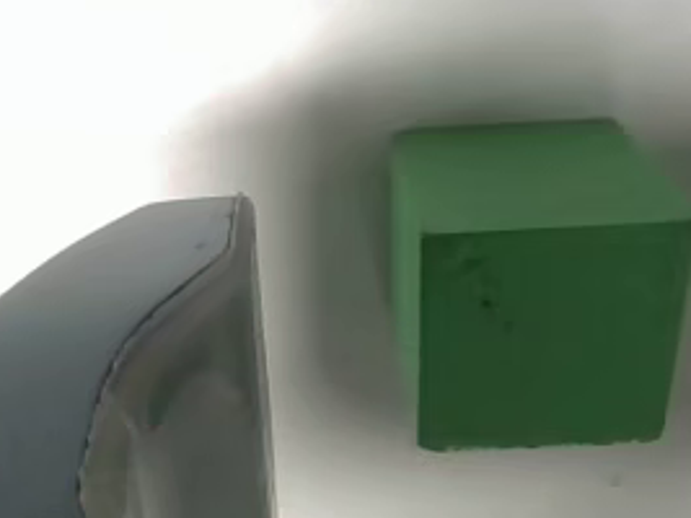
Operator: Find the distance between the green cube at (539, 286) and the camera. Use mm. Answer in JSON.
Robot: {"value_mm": 148}
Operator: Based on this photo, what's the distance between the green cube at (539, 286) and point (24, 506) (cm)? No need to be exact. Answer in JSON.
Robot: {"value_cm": 9}
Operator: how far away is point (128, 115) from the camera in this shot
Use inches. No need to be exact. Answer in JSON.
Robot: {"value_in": 7}
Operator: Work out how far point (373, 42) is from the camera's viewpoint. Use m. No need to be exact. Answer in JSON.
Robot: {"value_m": 0.17}
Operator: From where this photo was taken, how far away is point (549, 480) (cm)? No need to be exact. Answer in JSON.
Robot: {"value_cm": 22}
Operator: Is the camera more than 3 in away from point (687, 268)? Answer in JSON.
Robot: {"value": true}
